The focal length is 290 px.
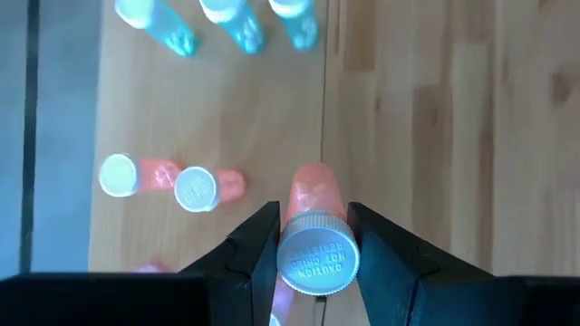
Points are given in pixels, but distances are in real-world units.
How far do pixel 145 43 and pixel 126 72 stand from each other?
30mm

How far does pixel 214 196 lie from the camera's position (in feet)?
0.56

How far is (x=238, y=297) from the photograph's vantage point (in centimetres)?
4.7

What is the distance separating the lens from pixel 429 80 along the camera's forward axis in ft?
1.12

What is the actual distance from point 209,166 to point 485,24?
342 mm

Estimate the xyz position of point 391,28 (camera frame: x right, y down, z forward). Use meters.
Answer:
(0.120, -0.164, 0.350)

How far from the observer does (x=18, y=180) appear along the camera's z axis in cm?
143.8

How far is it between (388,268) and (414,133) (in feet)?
0.99

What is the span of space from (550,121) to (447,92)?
111 mm

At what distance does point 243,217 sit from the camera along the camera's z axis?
22.9cm

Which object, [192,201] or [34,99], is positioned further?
[34,99]

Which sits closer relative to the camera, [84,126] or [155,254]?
[155,254]

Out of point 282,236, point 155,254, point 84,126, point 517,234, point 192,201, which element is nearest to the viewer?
point 282,236

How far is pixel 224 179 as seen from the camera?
8.44 inches

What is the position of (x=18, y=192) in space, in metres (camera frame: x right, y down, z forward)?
(-1.352, 0.133, 1.437)

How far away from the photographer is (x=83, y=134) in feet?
4.52

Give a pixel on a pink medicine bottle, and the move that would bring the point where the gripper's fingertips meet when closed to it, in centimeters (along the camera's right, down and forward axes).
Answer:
[314,226], offset (-0.4, -0.2, -2.6)

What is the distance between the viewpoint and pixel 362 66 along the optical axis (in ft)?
1.17
